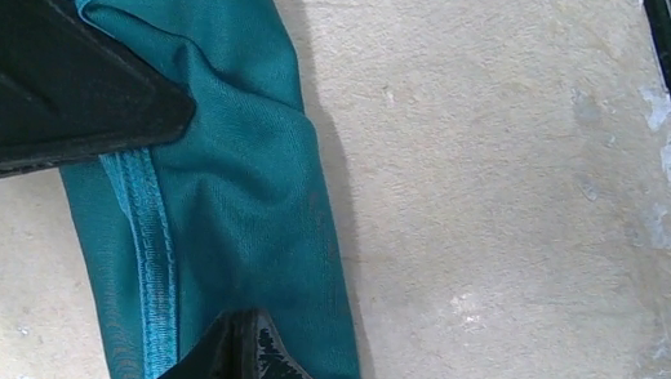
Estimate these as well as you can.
So how far away from us is the surface at (669,303) in this picture in cm? Digits only.
16
What's the distance to the surface at (183,302) from the camera position in cm? Digits only.
16
the surface at (236,344) or the surface at (319,16) nearer to camera
surface at (236,344)
What distance is the surface at (106,249) from the camera at in cm? Digits only.
17
